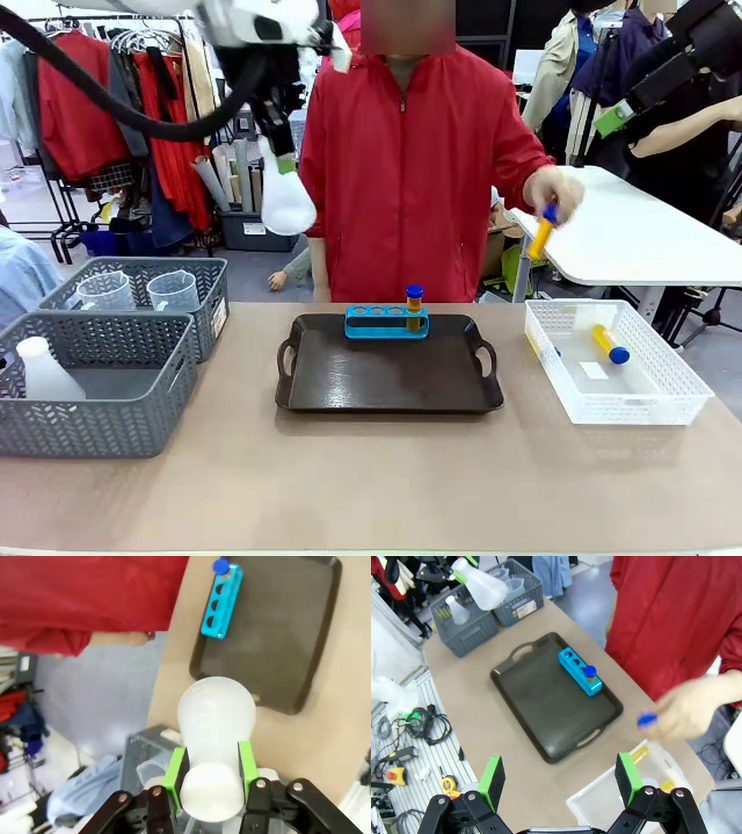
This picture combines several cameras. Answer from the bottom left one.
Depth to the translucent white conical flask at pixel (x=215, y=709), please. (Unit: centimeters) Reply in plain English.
Measured from the camera, the translucent white conical flask at pixel (x=215, y=709) is 18.2 cm away.
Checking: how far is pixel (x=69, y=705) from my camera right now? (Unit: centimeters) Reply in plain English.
From the lens, pixel (x=69, y=705) is about 220.1 cm away.
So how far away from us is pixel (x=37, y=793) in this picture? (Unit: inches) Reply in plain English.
The distance from the camera to pixel (x=37, y=793) is 119.7 in.
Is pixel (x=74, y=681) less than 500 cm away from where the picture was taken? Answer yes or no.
yes
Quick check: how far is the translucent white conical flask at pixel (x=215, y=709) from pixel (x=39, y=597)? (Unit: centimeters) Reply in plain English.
The distance separating the translucent white conical flask at pixel (x=215, y=709) and pixel (x=39, y=597) is roughly 42.4 cm.
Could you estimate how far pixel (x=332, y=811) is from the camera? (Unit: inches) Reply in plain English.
Pixel (x=332, y=811) lies at roughly 2.9 in from the camera.
